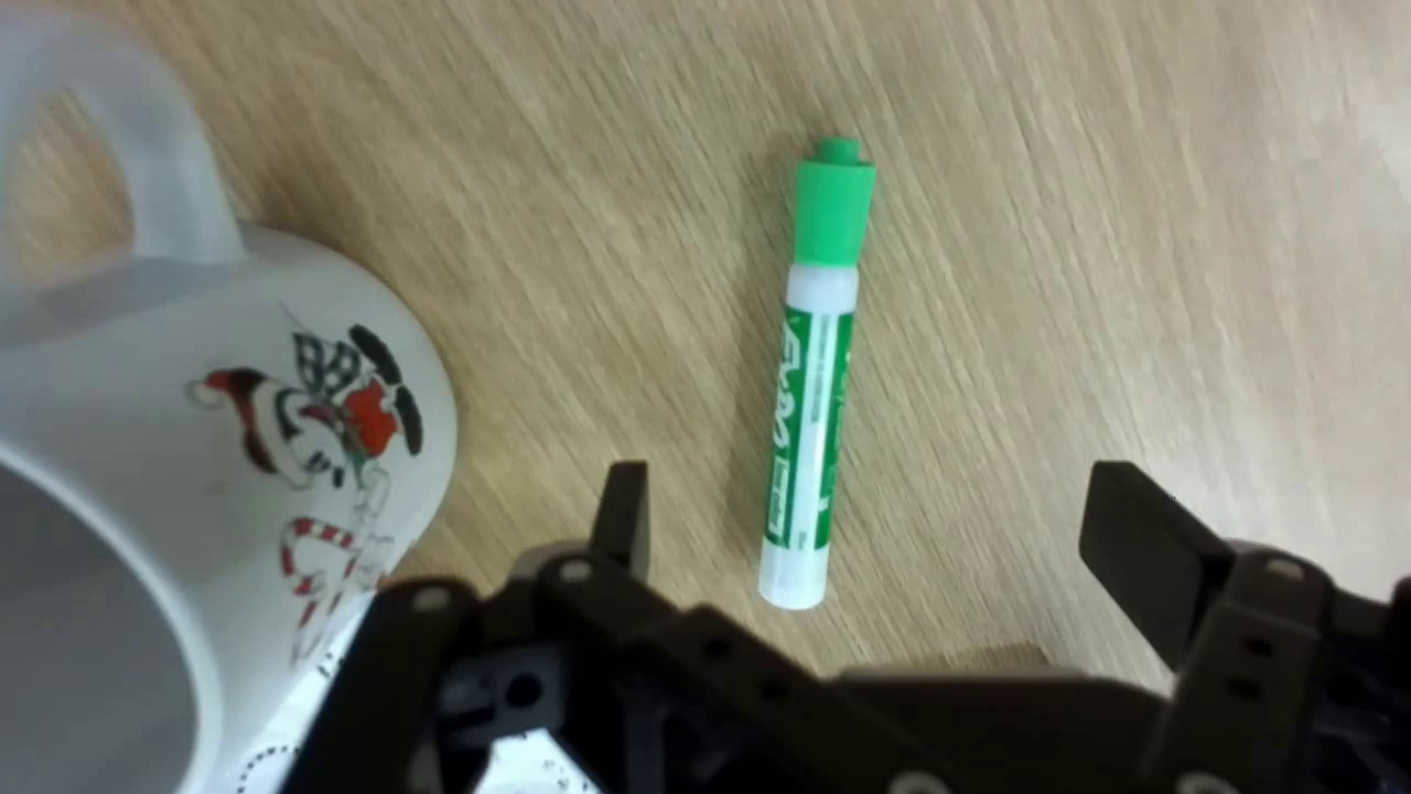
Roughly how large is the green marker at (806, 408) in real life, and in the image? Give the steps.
Physical size ~ 11.4 cm
Opposite edges: (783, 608), (839, 138)
Size in pixels = sqrt((839 - 783)**2 + (608 - 138)**2) = 473 px
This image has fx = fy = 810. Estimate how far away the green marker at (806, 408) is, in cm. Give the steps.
Depth = focal length * physical size / size in pixels = 810 * 11.4 / 473 = 19.5 cm
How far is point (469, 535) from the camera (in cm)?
21.9
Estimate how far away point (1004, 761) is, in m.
0.083
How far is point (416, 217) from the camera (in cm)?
18.8
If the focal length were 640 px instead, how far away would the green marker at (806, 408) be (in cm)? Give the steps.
Depth = focal length * physical size / size in pixels = 640 * 11.4 / 473 = 15.4 cm
